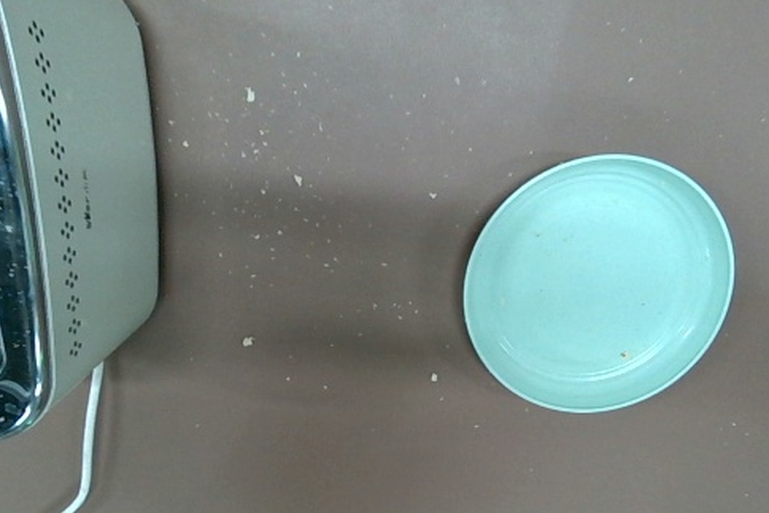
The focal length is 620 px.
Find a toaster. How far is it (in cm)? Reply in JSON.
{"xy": [19, 215], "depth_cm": 27.5}
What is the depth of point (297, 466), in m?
0.533
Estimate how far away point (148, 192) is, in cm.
41.9
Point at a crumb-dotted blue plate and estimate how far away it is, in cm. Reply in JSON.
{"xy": [601, 267], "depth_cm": 46.7}
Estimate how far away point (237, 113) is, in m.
0.431
